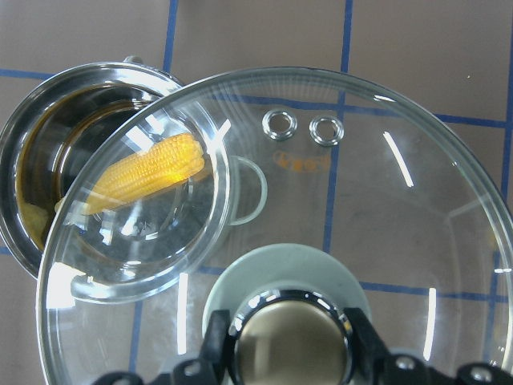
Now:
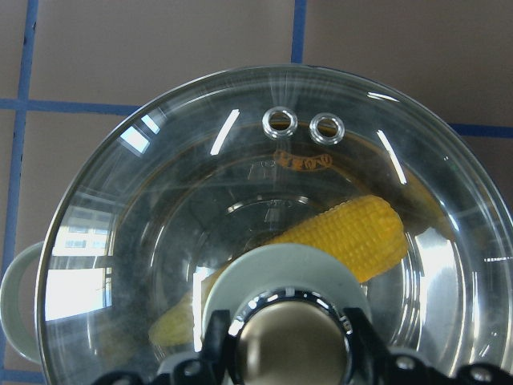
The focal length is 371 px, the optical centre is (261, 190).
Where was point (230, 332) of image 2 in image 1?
moved
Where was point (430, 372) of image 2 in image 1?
on the gripper
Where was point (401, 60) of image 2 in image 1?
[235, 54]
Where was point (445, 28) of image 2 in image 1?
[264, 34]
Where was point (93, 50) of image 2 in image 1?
[34, 37]
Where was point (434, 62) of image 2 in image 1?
[256, 56]
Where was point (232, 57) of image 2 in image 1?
[125, 46]
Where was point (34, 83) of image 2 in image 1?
out of view
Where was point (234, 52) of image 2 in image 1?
[126, 43]
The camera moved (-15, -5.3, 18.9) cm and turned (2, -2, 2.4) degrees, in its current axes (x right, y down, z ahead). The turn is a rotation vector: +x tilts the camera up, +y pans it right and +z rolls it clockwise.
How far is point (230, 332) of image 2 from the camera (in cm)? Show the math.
Same point in image 1: it moved, so can't triangulate
Estimated depth ~ 13.2 cm
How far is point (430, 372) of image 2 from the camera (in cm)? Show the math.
Same point in image 1: it moves with the camera, so can't triangulate
Estimated depth ~ 10.7 cm
